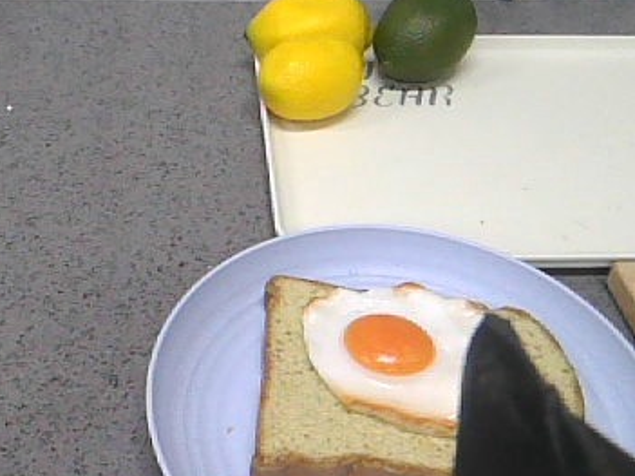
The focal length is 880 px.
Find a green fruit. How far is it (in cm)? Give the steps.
Pixel: (426, 28)
Edges: (385, 9), (462, 57)
Apparent size = √((462 - 385)² + (57 - 9)²) = 91 px
Physical size ≈ 6.4 cm
Distance = focal length × physical size / apparent size = 880 × 6.4 / 91 = 61.9 cm
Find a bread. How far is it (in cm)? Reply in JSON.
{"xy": [313, 444], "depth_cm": 37.2}
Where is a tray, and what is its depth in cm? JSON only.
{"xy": [567, 151], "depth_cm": 58.7}
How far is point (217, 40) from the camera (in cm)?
70.8
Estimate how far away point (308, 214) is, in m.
0.528
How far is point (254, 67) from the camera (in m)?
0.675
